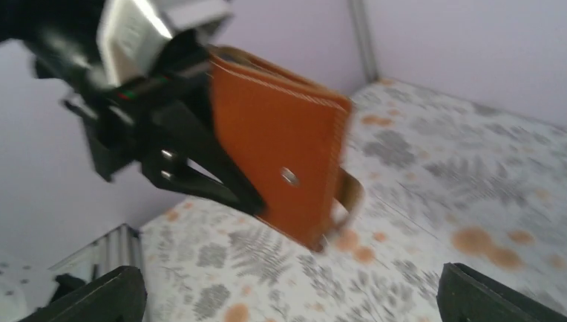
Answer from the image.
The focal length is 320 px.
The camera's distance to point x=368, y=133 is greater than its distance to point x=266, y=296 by 214 mm.
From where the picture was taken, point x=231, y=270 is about 524 mm away.
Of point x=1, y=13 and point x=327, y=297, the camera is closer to point x=1, y=13.
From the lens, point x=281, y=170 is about 160 mm away.
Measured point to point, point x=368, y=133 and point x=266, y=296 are 393 mm apart.
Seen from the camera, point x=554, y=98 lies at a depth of 492 mm.
